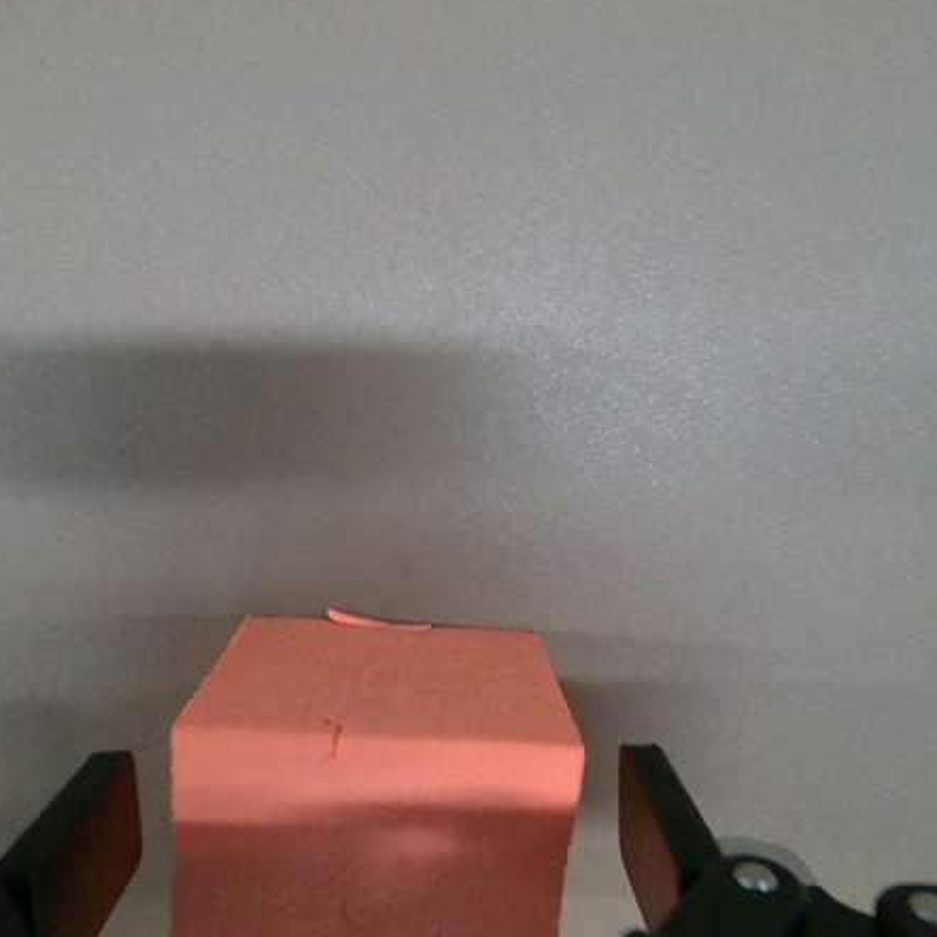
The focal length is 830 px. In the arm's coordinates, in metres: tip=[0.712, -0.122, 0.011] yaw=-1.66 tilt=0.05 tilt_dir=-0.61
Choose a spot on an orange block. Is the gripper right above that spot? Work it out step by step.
Orange block: at (372, 808)
Where the gripper would land: (382, 780)
Gap right in the picture ≈ 0.000 m
Gap up in the picture ≈ 0.014 m, after correcting for the viewing angle (in raw pixels, the point is below the landing spot)
Picture right, in the arm's axes = (cos(yaw), sin(yaw)) = (cos(-1.66), sin(-1.66)) = (-0.089, -0.996)
Picture up, in the arm's axes = (-sin(yaw), cos(yaw)) = (0.996, -0.089)
Move = gap right * picture right + gap up * picture up = 0.000 * (-0.089, -0.996) + 0.014 * (0.996, -0.089) = (0.014, -0.001) m
Target = tip + move = (0.712, -0.122) + (0.014, -0.001) = (0.726, -0.123) m
Distance to move = sqrt(0.014^2 + (-0.001)^2) = 0.014 m
Lined up (within 0.02 m)? 0.014 < 0.02, so yes
